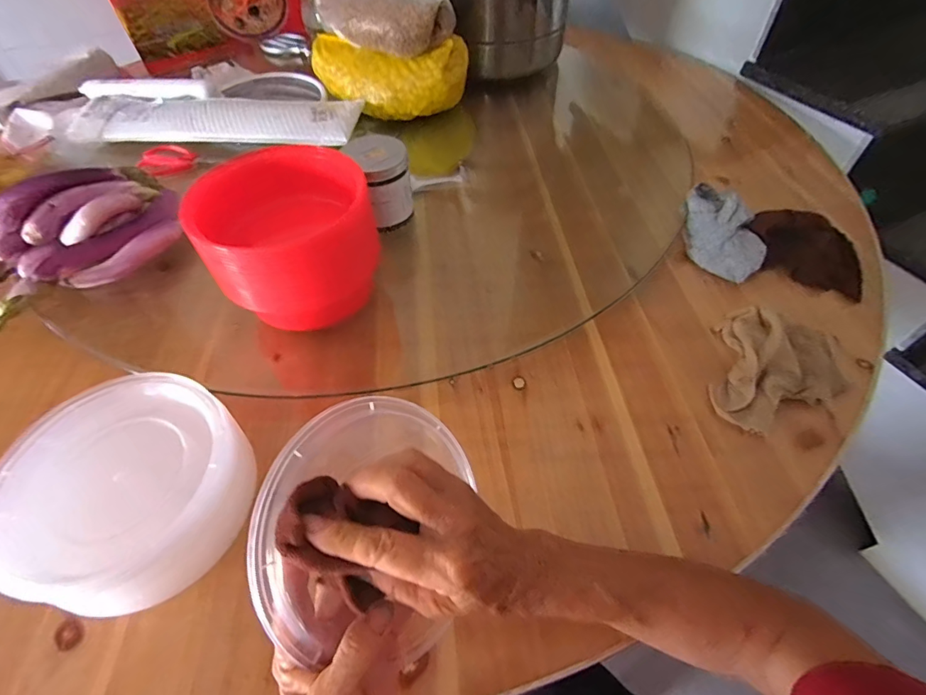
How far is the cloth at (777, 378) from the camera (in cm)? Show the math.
Endpoints: (709, 387), (847, 386)
Physical size ≈ 14.0 cm
Apparent size = √((847 − 709)² + (387 − 386)²) = 138 px
Focal length ≈ 440 px
Distance = focal length × physical size ÷ apparent size = 440 × 14.0 ÷ 138 = 44.6 cm
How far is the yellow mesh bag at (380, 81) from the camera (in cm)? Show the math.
Endpoints: (311, 67), (468, 70)
Physical size ≈ 26.6 cm
Apparent size = √((468 − 311)² + (70 − 67)²) = 157 px
Distance = focal length × physical size ÷ apparent size = 440 × 26.6 ÷ 157 = 74.5 cm
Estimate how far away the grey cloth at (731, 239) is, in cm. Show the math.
Endpoints: (725, 190), (725, 280)
Physical size ≈ 11.8 cm
Apparent size = 280 − 190 = 90 px
Distance = focal length × physical size ÷ apparent size = 440 × 11.8 ÷ 90 = 57.7 cm
